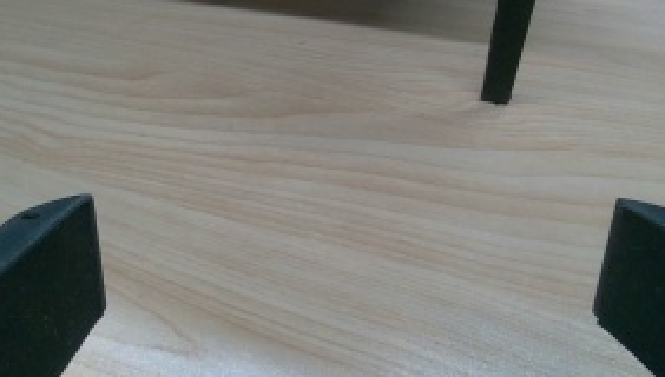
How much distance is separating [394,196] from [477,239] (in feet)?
0.130

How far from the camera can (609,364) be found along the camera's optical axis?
6.83 inches

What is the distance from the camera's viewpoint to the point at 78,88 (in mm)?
295

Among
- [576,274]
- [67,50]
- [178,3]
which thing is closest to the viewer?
[576,274]

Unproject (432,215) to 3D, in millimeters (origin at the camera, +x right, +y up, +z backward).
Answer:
(42, -11, -222)

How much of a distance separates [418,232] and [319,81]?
0.129 meters

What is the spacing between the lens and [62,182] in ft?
0.760

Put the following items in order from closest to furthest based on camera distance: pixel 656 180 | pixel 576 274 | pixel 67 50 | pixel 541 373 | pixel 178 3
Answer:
pixel 541 373 < pixel 576 274 < pixel 656 180 < pixel 67 50 < pixel 178 3

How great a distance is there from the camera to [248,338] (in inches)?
6.89

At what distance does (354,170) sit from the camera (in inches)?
9.58

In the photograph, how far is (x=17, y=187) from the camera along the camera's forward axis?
22.8 centimetres

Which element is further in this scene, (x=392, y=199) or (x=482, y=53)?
(x=482, y=53)

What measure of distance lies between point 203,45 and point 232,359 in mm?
234

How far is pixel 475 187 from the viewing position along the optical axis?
237 mm

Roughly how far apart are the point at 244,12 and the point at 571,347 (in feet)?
1.030

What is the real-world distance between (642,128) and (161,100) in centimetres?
26.1

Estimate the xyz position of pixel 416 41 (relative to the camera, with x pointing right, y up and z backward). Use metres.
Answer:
(0.056, 0.100, -0.349)

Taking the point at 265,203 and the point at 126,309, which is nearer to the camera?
the point at 126,309

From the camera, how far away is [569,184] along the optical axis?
24.1 cm

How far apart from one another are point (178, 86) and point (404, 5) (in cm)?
19.4

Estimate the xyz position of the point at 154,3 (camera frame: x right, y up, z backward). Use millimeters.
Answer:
(-141, 147, -393)

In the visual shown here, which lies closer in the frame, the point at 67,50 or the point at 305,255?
the point at 305,255

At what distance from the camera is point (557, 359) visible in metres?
0.174
